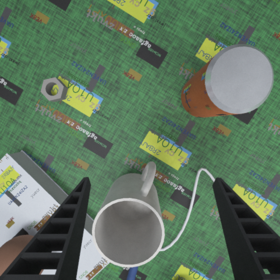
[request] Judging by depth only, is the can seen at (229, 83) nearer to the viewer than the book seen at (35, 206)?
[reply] yes
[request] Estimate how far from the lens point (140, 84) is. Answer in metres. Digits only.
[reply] 0.296
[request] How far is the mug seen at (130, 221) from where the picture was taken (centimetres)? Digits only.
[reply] 30.7
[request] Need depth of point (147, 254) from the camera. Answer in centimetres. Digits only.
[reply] 22.0
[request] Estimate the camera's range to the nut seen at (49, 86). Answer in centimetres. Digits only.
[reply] 29.0
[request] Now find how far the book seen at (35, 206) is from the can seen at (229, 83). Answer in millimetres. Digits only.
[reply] 307
